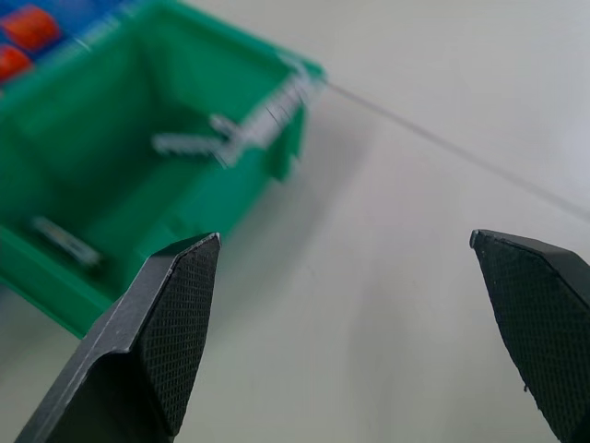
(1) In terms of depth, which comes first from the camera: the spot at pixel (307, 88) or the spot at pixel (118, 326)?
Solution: The spot at pixel (118, 326)
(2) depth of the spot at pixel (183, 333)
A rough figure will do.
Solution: 7 centimetres
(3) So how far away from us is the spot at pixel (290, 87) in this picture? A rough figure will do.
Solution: 21 centimetres
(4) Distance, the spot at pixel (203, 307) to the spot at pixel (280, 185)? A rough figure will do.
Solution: 16 centimetres
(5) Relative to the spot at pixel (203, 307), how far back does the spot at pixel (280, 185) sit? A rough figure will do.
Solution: 15 centimetres
